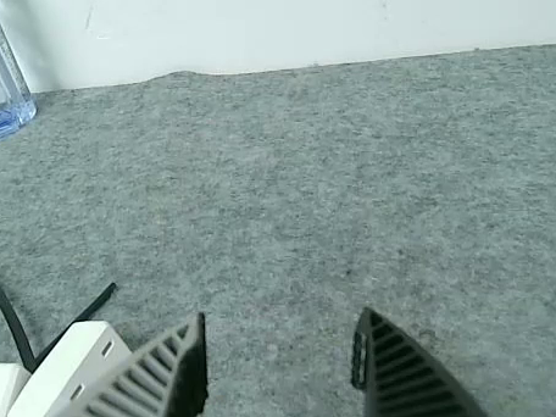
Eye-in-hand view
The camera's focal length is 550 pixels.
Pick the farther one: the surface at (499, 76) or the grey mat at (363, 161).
The surface at (499, 76)

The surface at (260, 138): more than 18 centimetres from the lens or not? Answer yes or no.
Yes

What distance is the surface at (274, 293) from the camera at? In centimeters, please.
About 27.1 centimetres

